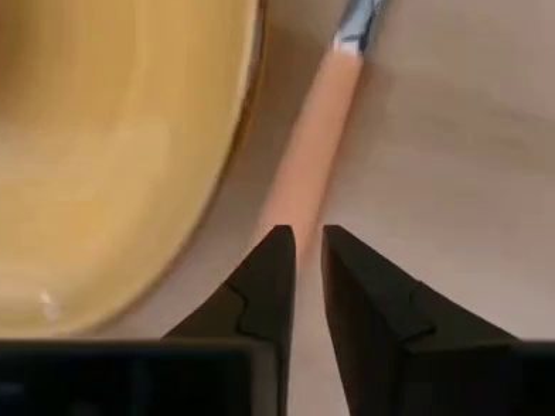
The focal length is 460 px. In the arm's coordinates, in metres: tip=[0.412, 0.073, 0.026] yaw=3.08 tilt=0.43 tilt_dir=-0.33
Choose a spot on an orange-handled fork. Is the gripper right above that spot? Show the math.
Orange-handled fork: pixel (315, 139)
Going straight down, the gripper lands at: (350, 201)
Error right in the image ≈ -0.010 m
Error up in the image ≈ 0.018 m
Image right, in the arm's axes = (cos(yaw), sin(yaw)) = (cos(3.08), sin(3.08)) = (-0.998, 0.062)
Image up, in the arm's axes = (-sin(yaw), cos(yaw)) = (-0.062, -0.998)
Move = error right · image right + error up · image up = -0.010 · (-0.998, 0.062) + 0.018 · (-0.062, -0.998) = (0.009, -0.019) m
Target = tip + move = (0.412, 0.073) + (0.009, -0.019) = (0.421, 0.054) m
Length of the move = √(0.009² + (-0.019)²) = 0.021 m
Lined up (within 0.02 m)? 0.021 ≥ 0.02, so no
